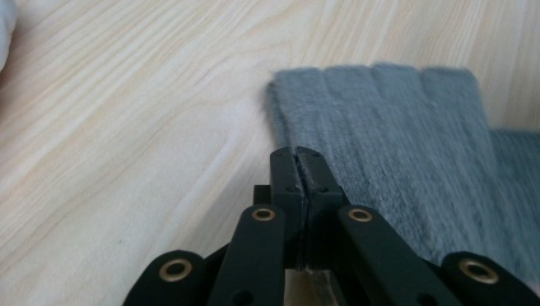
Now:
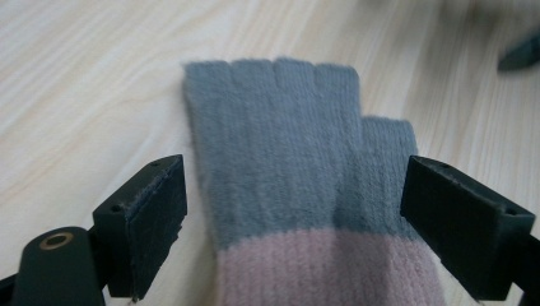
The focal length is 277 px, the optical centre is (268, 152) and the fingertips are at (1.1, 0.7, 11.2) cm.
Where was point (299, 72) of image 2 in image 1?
[403, 78]
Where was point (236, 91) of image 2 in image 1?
[335, 102]
